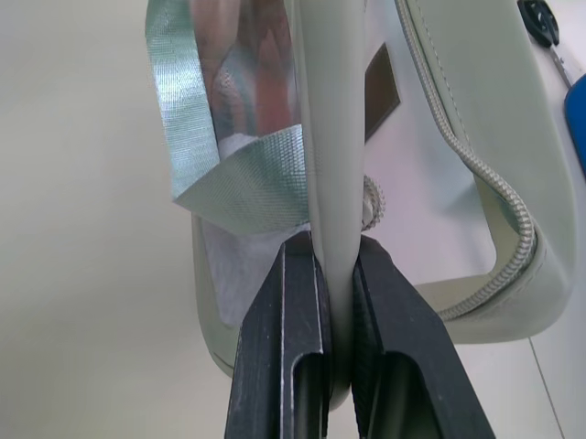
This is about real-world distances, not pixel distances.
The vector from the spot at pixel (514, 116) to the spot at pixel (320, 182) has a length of 69 mm.
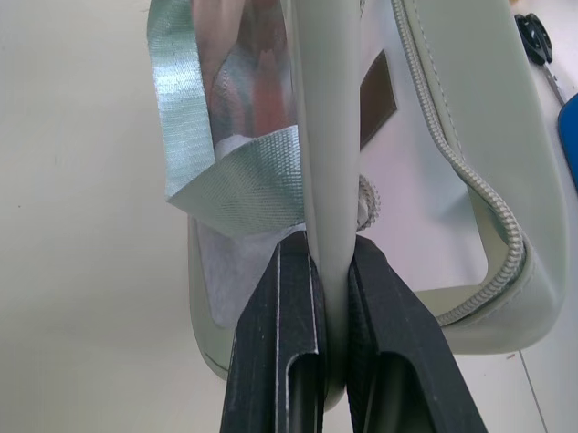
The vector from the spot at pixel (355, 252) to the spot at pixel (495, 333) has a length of 46 mm.
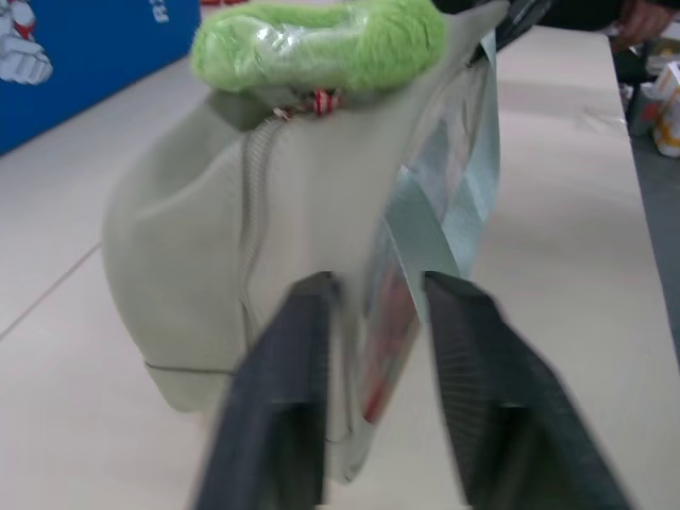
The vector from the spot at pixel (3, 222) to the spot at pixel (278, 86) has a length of 308 mm.
